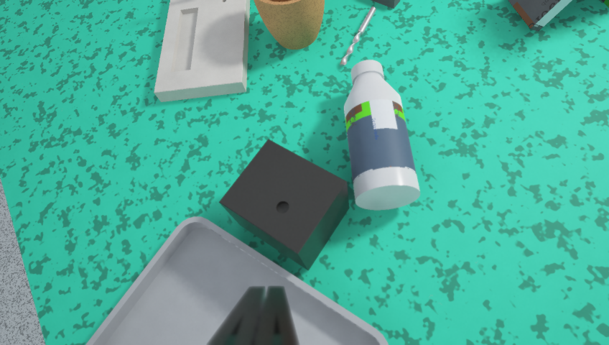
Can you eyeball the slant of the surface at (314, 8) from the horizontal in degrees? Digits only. 86
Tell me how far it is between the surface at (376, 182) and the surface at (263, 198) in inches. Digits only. 3.4
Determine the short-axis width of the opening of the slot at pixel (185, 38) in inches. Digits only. 0.9
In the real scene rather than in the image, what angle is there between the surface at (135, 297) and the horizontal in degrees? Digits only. 88
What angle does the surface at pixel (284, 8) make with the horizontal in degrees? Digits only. 89
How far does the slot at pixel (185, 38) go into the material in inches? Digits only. 0.3
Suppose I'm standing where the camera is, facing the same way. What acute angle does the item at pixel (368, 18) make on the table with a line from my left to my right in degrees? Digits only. 63
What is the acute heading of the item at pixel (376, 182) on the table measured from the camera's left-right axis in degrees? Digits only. 87
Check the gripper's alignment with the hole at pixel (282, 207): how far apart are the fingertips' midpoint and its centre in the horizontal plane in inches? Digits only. 3.6
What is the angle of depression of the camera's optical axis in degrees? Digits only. 63
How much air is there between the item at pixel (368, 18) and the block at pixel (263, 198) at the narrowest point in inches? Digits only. 5.2
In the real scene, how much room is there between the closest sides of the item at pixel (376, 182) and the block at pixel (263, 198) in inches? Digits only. 0.2
